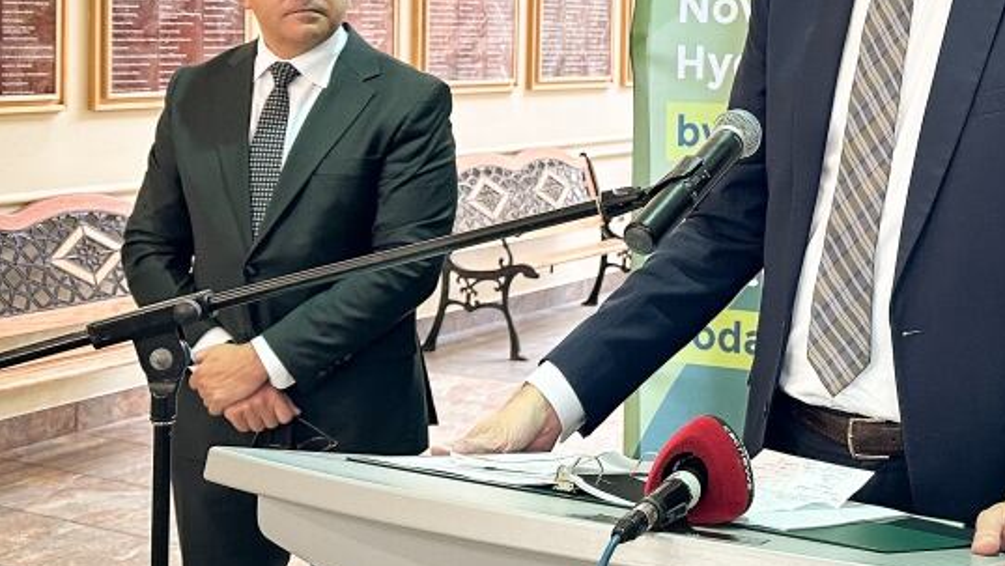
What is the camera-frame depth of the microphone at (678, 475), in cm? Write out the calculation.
Opposite edges: (721, 421), (615, 542)
Real size across the view ≈ 12.2 cm
Size in the image = √((721 - 615)² + (542 - 421)²) = 161 px
Focal length ≈ 1490 px
Distance = focal length · real size / size in the image = 1490 · 12.2 / 161 = 112.9 cm
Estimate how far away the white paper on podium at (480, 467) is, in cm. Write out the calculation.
Opposite edges: (358, 461), (649, 463)
Real size across the view ≈ 24.8 cm
Size in the image = √((649 - 358)² + (463 - 461)²) = 291 px
Distance = focal length · real size / size in the image = 1490 · 24.8 / 291 = 127.0 cm
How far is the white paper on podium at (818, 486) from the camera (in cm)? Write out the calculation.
Opposite edges: (753, 483), (900, 513)
Real size across the view ≈ 13.3 cm
Size in the image = √((900 - 753)² + (513 - 483)²) = 150 px
Distance = focal length · real size / size in the image = 1490 · 13.3 / 150 = 132.1 cm
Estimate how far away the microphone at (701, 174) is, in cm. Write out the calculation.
Opposite edges: (626, 245), (755, 116)
Real size across the view ≈ 17.6 cm
Size in the image = √((755 - 626)² + (245 - 116)²) = 182 px
Distance = focal length · real size / size in the image = 1490 · 17.6 / 182 = 144.1 cm
